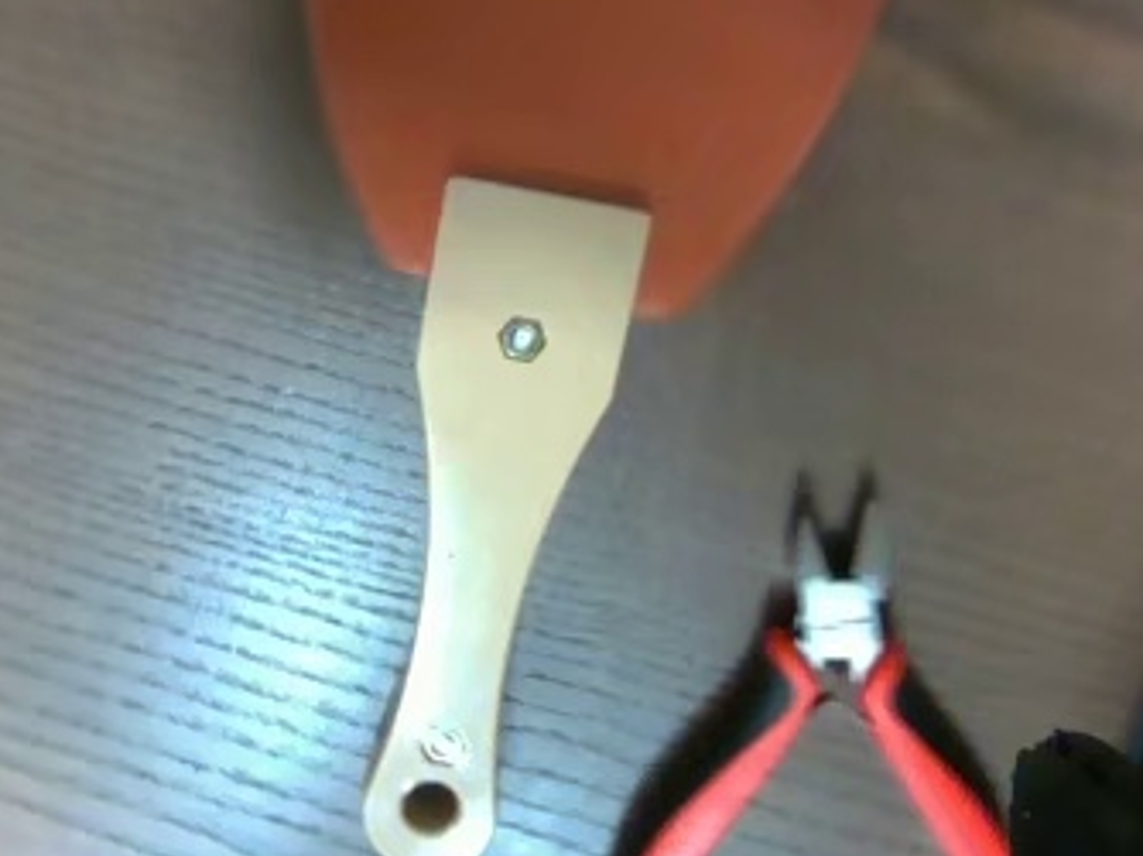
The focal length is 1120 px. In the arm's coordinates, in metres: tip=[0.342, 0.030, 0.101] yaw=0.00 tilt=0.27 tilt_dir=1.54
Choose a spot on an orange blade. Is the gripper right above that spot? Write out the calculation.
Orange blade: pixel (593, 29)
Where the gripper would land: (469, 495)
Error right in the picture ≈ 0.019 m
Error up in the picture ≈ 0.077 m
Picture right, in the arm's axes = (cos(yaw), sin(yaw)) = (cos(0.00), sin(0.00)) = (1.000, 0.000)
Picture up, in the arm's axes = (-sin(yaw), cos(yaw)) = (0.000, 1.000)
Move = error right * picture right + error up * picture up = 0.019 * (1.000, 0.000) + 0.077 * (0.000, 1.000) = (0.019, 0.077) m
New position = tip + move = (0.342, 0.030) + (0.019, 0.077) = (0.361, 0.107) m
Distance to move = sqrt(0.019^2 + 0.077^2) = 0.079 m
Lined up (within 0.02 m)? 0.079 >= 0.02, so no
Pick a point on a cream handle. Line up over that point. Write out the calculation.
Cream handle: pixel (542, 255)
Where the gripper would land: (469, 495)
Error right in the picture ≈ 0.012 m
Error up in the picture ≈ 0.041 m
Picture right, in the arm's axes = (cos(yaw), sin(yaw)) = (cos(0.00), sin(0.00)) = (1.000, 0.000)
Picture up, in the arm's axes = (-sin(yaw), cos(yaw)) = (0.000, 1.000)
Move = error right * picture right + error up * picture up = 0.012 * (1.000, 0.000) + 0.041 * (0.000, 1.000) = (0.012, 0.041) m
New position = tip + move = (0.342, 0.030) + (0.012, 0.041) = (0.354, 0.071) m
Distance to move = sqrt(0.012^2 + 0.041^2) = 0.043 m
Lined up already (within 0.02 m)? 0.043 >= 0.02, so no
